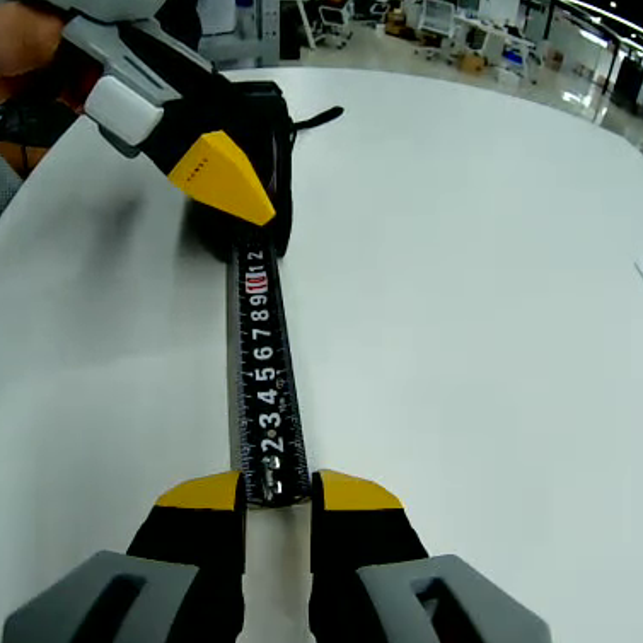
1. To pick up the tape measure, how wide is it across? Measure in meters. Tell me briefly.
The tape measure: about 0.022m.
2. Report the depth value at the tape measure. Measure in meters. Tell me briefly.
Depth: 0.119m.
